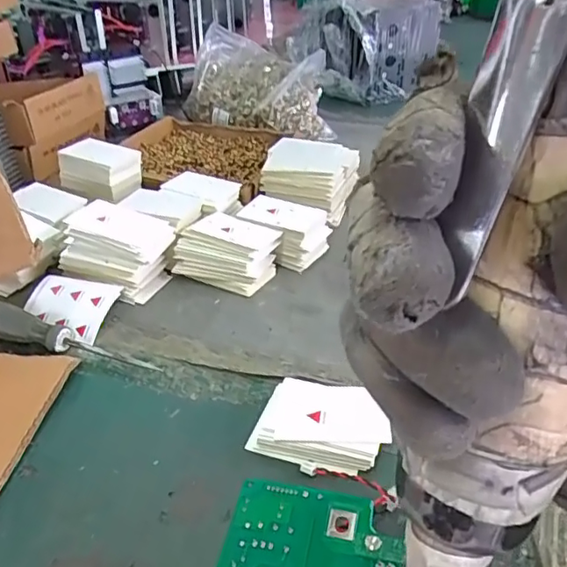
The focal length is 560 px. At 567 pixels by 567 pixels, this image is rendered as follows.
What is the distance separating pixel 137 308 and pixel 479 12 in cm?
135.2

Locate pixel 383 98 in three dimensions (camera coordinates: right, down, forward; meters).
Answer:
(0.178, -0.330, 1.006)

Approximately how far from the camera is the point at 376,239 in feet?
0.365

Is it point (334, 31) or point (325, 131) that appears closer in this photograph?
point (325, 131)

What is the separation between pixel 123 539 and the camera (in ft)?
1.165

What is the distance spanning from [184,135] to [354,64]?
0.343m

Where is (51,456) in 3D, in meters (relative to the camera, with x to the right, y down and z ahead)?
(-0.168, 0.126, 0.408)

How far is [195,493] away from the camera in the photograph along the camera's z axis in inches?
14.95

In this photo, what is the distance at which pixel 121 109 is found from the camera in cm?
89.0

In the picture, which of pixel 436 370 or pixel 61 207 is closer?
pixel 436 370

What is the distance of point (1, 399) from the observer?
434 millimetres

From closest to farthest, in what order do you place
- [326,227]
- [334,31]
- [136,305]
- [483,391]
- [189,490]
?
[483,391]
[189,490]
[136,305]
[326,227]
[334,31]

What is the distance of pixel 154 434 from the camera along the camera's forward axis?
42.0 centimetres

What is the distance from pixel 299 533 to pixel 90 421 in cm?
21.6

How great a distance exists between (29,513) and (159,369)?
0.473 feet

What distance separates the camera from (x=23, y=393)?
438 millimetres

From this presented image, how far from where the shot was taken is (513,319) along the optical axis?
11.9 centimetres

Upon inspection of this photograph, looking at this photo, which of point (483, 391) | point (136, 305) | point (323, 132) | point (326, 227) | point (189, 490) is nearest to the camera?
point (483, 391)

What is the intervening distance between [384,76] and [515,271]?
94.6 centimetres

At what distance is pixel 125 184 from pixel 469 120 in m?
0.599

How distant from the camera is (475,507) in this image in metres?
0.136

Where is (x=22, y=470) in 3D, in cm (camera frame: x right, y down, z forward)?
(-18.5, 13.3, 39.8)
